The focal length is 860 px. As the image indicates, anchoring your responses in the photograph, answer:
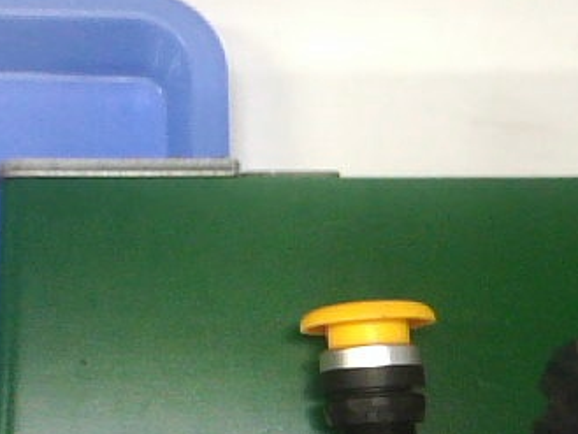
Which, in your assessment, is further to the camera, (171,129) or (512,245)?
(171,129)

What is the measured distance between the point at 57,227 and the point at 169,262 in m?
0.037

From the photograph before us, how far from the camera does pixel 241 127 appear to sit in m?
0.353

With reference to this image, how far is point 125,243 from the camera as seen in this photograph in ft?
0.870

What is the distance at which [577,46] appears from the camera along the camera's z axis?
0.388 m

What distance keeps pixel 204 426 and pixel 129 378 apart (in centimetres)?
2.7

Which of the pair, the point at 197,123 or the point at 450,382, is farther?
the point at 197,123

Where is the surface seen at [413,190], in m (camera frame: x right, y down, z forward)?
(0.040, -0.008, 0.282)

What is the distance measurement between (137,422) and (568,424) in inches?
6.91

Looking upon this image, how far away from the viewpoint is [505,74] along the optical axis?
0.379 m

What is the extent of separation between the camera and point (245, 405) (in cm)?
25.4

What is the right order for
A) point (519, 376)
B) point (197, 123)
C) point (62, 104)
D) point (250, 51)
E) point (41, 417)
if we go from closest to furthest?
point (41, 417), point (519, 376), point (197, 123), point (62, 104), point (250, 51)

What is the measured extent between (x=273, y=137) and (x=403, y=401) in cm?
15.0

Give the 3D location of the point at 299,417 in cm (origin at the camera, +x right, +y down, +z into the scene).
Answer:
(0.3, 6.0, 25.5)

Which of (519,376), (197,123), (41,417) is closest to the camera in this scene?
(41,417)

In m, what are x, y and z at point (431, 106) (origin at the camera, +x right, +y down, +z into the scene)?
(0.059, -0.046, 0.370)

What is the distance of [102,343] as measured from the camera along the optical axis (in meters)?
0.255

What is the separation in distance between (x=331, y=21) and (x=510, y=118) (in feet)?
0.283

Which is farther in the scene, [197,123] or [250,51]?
[250,51]

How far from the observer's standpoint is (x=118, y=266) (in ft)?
0.863

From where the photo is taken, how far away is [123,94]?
1.138 feet

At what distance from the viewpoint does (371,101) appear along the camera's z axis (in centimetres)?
36.7
